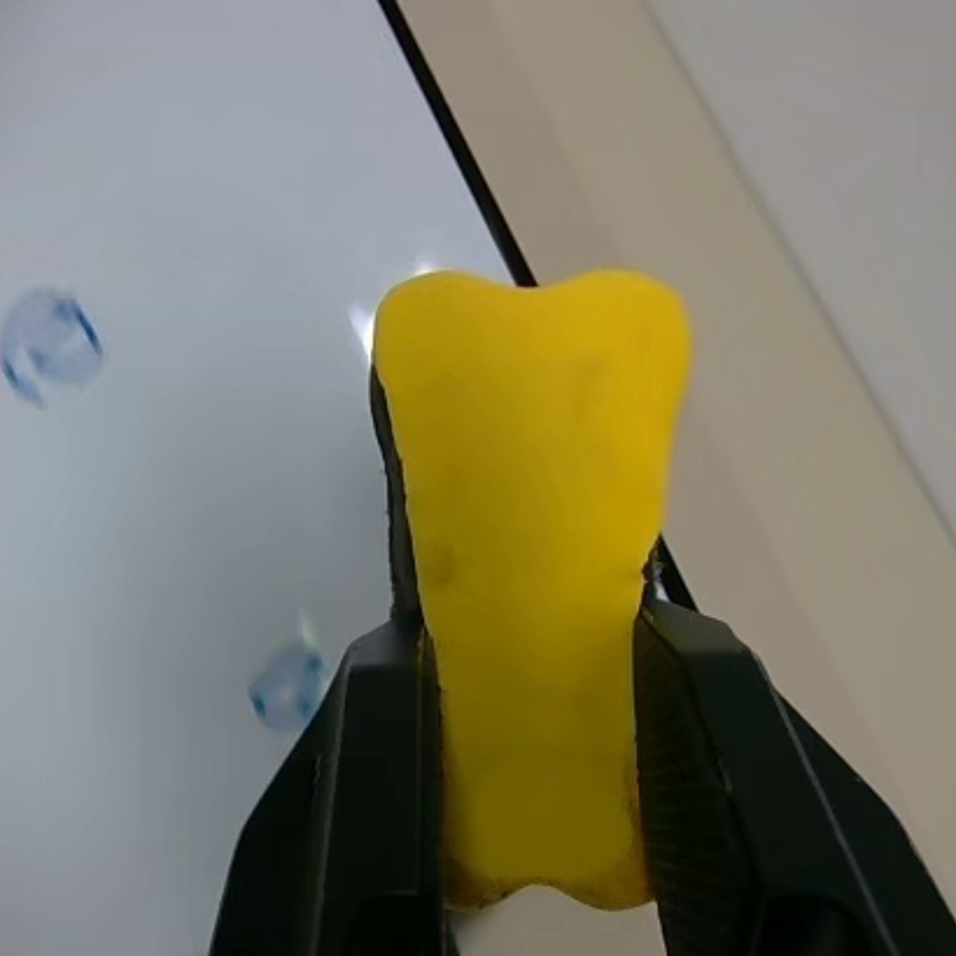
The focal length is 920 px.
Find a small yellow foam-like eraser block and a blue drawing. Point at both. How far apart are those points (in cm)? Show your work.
Small yellow foam-like eraser block: at (532, 397), depth ≈ 9.4 cm
Blue drawing: at (50, 350), depth ≈ 20.7 cm
Offset in the image plane ≈ 10.2 cm
Depth offset = 20.7 - 9.4 = 11.3 cm
Total distance = √(offset in the image plane² + depth offset²) = √(10.2² + 11.3²) = 15.2 cm
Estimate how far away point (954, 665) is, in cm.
22.6
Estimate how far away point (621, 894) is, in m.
0.088
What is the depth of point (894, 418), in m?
0.240
